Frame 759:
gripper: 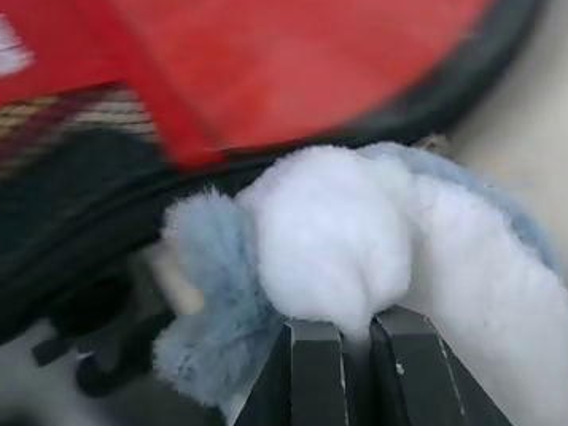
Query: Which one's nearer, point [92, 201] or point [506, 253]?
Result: point [506, 253]
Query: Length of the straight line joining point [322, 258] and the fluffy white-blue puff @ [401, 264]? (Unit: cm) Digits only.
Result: 1.3
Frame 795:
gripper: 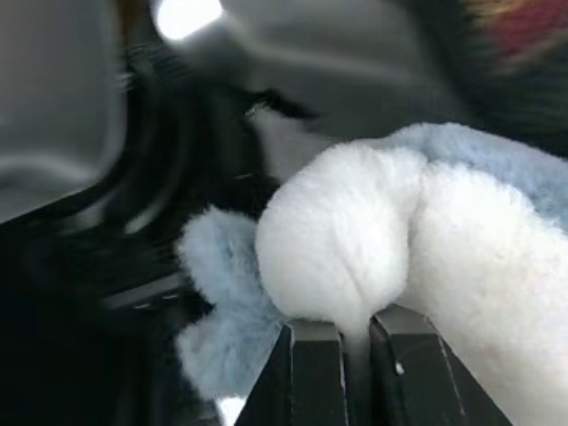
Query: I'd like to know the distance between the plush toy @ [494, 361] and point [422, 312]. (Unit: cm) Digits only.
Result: 1.3
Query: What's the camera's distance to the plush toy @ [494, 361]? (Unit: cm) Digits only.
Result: 9.8
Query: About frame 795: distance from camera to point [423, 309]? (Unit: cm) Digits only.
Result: 10.2
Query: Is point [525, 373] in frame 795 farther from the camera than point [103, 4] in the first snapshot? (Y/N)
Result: N
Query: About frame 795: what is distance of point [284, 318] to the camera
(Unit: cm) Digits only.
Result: 10.1
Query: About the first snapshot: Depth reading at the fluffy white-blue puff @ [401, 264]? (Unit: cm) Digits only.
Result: 9.5
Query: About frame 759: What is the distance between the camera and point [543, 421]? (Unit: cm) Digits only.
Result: 10.1
